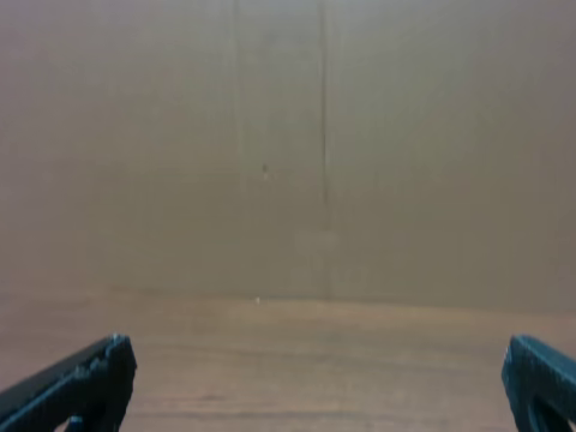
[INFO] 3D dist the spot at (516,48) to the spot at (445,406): 483 millimeters
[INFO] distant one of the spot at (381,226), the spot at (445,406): the spot at (381,226)
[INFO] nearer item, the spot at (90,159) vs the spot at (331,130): the spot at (331,130)
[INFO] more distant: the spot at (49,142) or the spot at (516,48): the spot at (49,142)
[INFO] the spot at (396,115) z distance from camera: 585 millimeters
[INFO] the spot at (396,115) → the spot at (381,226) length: 179 millimeters
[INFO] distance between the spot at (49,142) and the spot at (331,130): 519 millimeters
